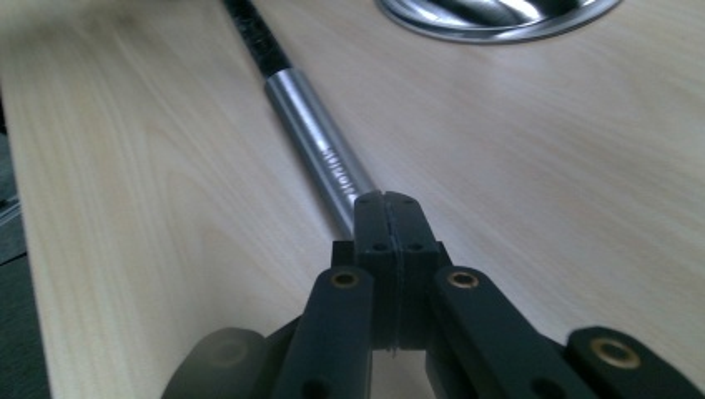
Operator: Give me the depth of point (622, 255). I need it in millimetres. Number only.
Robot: 120
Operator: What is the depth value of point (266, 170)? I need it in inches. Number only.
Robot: 6.5
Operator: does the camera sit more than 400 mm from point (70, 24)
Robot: no
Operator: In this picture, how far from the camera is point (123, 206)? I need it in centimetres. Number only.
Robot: 16.9
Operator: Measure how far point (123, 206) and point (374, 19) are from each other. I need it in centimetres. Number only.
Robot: 17.1
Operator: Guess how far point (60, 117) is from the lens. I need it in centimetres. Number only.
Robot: 21.8
